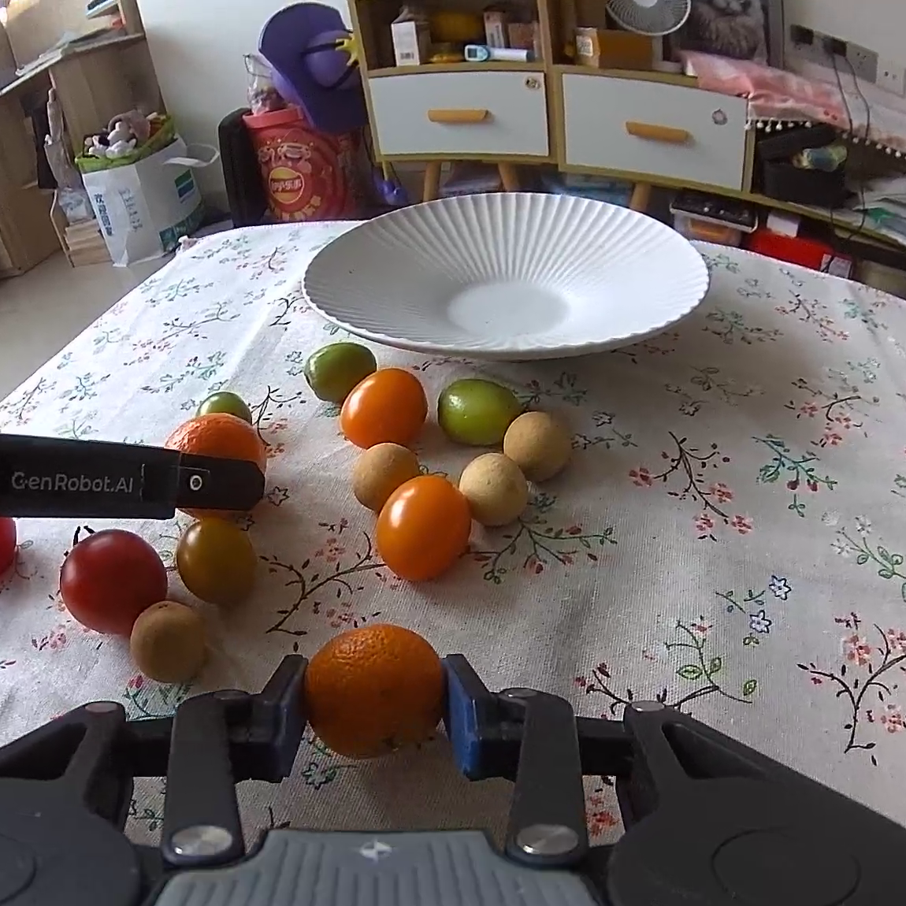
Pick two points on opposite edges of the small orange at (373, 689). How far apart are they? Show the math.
Real size ≈ 2.9 cm
Edge pixels: (360, 628), (388, 752)
Size in the image = √((388 − 360)² + (752 − 628)²) = 127 px
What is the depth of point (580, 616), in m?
0.178
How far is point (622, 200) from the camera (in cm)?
98.0
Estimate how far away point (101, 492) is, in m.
0.123
